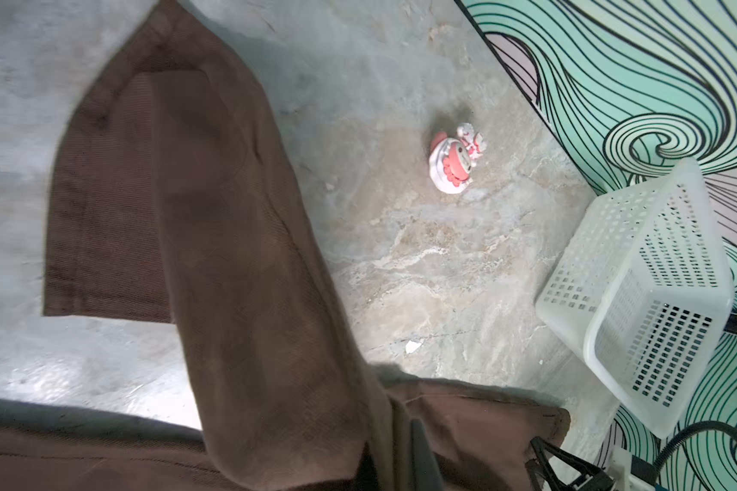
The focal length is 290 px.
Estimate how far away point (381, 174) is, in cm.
28.3
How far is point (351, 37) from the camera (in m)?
0.249
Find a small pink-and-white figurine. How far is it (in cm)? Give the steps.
Location: (454, 153)
Opposite edges: (430, 147), (475, 166)
Size in pixels = √((475 − 430)² + (166 − 147)²) = 49 px
True size ≈ 5.0 cm
Depth = focal length × true size / size in pixels = 290 × 5.0 / 49 = 29.6 cm
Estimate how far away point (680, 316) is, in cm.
51.5
